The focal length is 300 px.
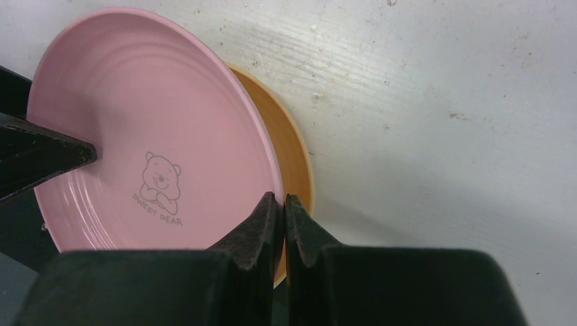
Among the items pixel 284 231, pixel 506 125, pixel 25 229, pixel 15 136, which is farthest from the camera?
pixel 25 229

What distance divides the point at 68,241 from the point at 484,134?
30.4cm

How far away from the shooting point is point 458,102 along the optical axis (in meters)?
0.199

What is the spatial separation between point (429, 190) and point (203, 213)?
6.11 inches

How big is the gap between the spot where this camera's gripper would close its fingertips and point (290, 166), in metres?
0.079

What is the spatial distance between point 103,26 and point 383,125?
183 mm

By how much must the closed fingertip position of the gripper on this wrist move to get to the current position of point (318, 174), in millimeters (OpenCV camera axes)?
(27, -9, 79)

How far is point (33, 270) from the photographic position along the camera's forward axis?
0.032 m

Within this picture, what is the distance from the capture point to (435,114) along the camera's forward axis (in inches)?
7.98

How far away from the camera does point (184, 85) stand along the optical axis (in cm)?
16.4

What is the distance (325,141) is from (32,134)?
18.6 centimetres

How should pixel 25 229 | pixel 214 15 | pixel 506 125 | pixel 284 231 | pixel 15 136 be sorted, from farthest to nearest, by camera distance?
pixel 25 229 → pixel 214 15 → pixel 506 125 → pixel 15 136 → pixel 284 231

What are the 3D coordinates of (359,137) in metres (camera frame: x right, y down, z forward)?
(0.054, -0.018, 0.217)

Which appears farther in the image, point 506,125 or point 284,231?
point 506,125

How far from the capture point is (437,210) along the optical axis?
0.210 m

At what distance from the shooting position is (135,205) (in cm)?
20.5

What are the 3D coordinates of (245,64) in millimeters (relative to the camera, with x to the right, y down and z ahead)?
(-32, -77, 232)

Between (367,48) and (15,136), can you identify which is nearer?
(15,136)

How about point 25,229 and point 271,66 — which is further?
point 25,229

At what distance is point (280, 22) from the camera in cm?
22.1

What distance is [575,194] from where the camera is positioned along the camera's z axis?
0.188 meters

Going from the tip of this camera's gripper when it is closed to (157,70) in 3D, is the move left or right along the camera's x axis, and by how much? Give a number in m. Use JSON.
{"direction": "left", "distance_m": 0.070}

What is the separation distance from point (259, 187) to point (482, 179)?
6.09 inches

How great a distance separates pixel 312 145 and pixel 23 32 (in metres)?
0.302

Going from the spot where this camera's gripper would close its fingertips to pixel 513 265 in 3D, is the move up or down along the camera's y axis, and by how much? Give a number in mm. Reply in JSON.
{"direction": "down", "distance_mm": 53}

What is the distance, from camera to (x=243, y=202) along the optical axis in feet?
0.535

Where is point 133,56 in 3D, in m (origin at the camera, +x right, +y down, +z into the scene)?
(-0.088, -0.061, 0.169)
